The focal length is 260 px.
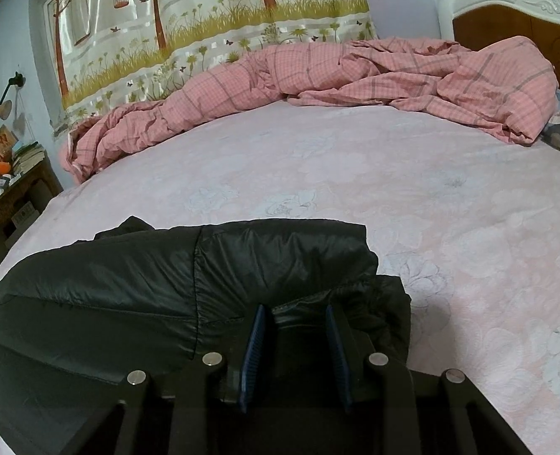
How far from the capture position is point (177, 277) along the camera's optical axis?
0.128 m

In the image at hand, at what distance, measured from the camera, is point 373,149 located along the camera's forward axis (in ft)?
1.110

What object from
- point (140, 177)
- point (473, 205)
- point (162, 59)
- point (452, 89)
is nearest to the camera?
point (473, 205)

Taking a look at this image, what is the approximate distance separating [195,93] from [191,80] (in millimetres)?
100

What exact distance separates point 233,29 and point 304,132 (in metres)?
0.769

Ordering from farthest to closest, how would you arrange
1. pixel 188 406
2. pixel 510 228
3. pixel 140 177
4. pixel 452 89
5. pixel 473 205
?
pixel 140 177 → pixel 452 89 → pixel 473 205 → pixel 510 228 → pixel 188 406

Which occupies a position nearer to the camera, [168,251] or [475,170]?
[168,251]

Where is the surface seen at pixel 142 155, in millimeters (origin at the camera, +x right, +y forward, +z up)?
(-456, 741, 243)

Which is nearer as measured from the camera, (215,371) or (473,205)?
(215,371)

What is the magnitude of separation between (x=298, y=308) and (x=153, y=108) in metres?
1.141

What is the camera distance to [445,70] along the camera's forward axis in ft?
1.385

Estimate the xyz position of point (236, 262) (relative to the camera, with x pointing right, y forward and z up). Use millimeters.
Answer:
(-21, 124, -17)

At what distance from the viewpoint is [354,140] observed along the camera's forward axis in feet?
1.237

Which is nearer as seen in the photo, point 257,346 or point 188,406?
point 188,406

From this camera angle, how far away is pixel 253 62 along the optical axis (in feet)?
2.573

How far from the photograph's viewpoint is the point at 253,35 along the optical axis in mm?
849

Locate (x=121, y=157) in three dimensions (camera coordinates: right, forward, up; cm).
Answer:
(-62.9, 85.3, 28.5)

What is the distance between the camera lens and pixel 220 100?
2.589 ft

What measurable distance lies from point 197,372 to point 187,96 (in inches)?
36.37

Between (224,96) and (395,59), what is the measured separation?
557mm

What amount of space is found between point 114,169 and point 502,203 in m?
0.974

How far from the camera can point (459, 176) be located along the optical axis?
241 mm

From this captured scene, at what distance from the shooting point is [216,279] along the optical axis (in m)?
0.126
